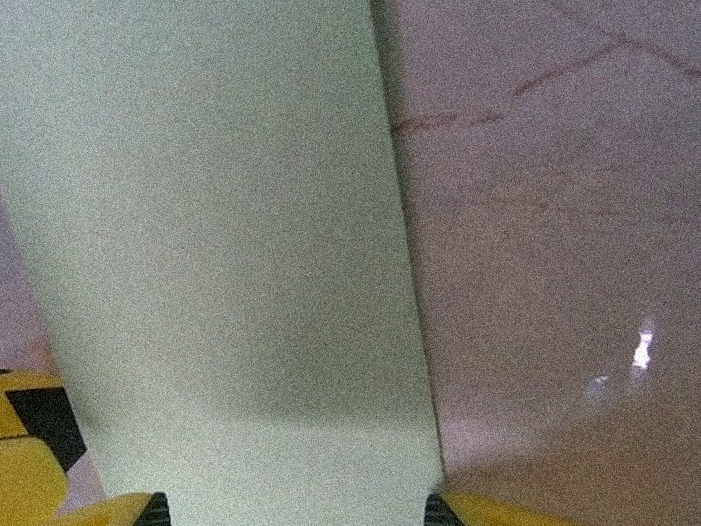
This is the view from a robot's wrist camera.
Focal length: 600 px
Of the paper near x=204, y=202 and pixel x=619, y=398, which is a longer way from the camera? the paper near x=204, y=202
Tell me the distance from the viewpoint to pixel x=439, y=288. 76 mm
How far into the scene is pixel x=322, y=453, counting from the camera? 104 mm
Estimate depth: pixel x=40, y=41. 104 mm
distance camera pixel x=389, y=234 77 mm
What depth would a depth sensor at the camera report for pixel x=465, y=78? 64 mm
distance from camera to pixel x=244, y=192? 89 mm
